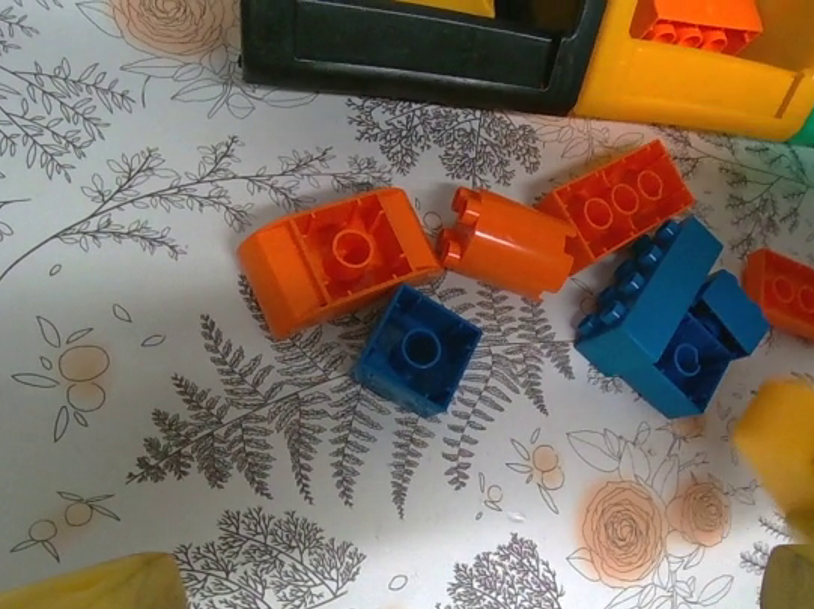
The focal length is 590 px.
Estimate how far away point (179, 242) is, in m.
0.189
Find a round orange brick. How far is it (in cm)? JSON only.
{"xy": [506, 241], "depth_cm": 20.0}
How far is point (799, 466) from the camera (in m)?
0.185
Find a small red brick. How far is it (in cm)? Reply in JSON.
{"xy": [799, 296], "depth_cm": 27.5}
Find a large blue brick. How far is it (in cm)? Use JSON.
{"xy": [668, 316], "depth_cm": 21.7}
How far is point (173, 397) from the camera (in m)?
0.179
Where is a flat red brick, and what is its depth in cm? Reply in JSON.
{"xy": [623, 199], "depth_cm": 23.9}
